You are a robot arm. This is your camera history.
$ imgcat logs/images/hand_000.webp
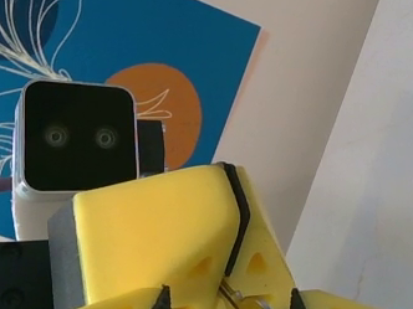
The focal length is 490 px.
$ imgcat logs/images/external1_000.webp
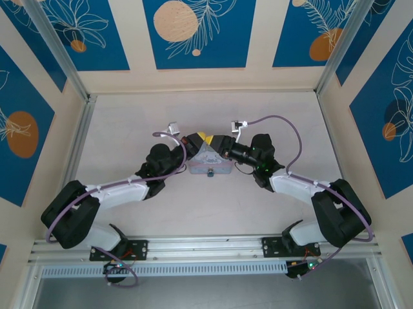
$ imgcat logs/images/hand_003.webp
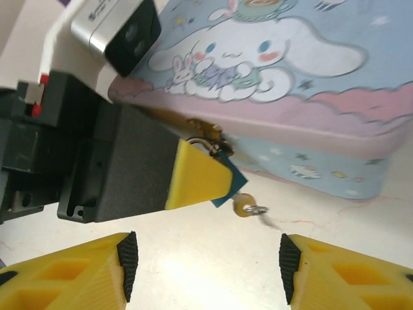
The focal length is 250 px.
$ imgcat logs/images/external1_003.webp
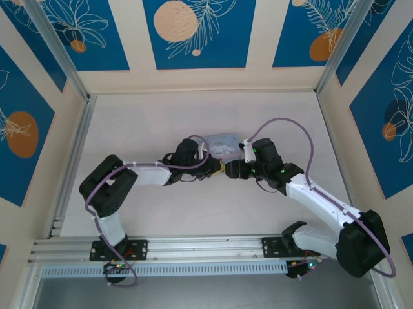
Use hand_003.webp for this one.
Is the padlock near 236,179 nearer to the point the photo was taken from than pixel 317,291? No
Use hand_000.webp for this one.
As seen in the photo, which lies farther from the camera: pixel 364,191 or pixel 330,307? Pixel 364,191
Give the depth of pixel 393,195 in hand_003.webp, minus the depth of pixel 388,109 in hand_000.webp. -0.366 m
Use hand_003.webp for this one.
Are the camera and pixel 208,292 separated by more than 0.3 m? No
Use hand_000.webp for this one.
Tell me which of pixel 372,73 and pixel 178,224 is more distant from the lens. Pixel 372,73
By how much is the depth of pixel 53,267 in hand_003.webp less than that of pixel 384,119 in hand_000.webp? 0.470 m
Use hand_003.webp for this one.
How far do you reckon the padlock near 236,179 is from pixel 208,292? 0.128 m
